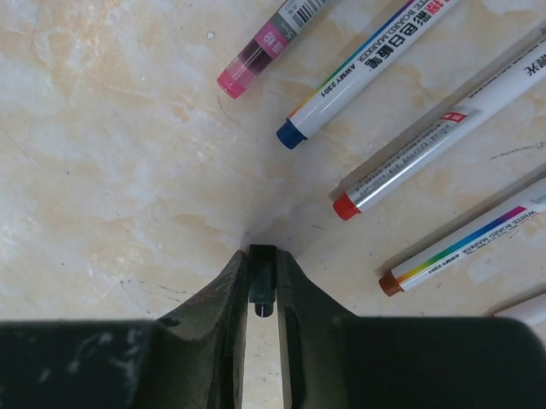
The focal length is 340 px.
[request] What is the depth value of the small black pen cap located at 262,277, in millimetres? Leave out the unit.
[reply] 143
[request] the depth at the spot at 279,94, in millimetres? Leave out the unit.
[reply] 118
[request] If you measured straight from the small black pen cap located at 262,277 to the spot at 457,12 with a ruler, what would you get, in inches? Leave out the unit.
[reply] 4.6
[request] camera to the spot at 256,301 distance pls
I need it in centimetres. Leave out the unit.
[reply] 15.1
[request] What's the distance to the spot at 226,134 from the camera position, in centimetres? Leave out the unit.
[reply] 12.6
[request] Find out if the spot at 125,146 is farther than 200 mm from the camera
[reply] no
